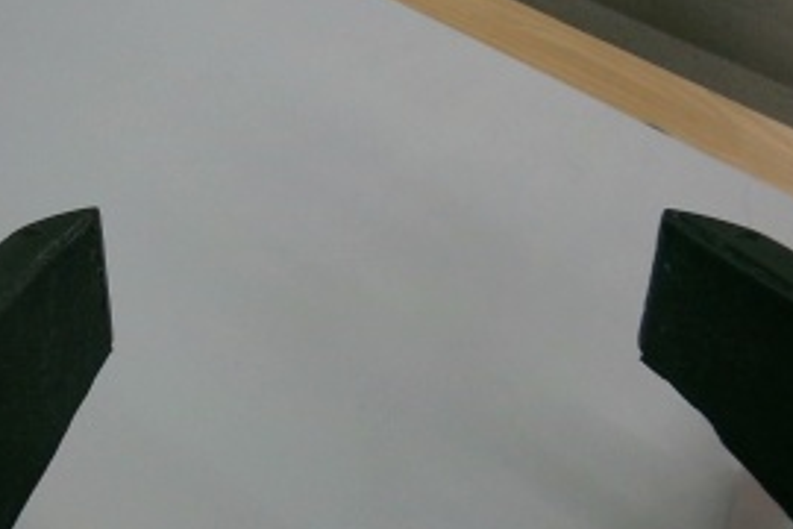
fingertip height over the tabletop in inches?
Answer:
Roughly 6.1 inches
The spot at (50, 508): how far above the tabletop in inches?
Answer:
Roughly 0.0 inches
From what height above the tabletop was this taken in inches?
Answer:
Roughly 9.7 inches
